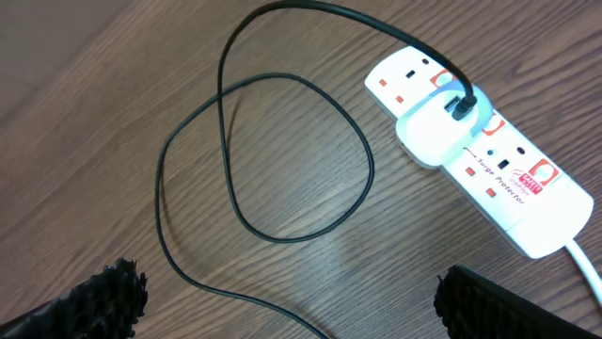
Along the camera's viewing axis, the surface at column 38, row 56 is 409 mm out.
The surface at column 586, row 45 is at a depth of 261 mm.
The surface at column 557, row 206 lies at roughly 230 mm from the camera.
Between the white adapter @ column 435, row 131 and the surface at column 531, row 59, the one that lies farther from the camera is the surface at column 531, row 59.
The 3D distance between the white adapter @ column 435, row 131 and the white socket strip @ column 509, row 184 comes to 77 mm.
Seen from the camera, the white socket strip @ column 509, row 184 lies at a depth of 241 mm.
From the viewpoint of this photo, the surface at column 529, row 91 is 268 mm away.
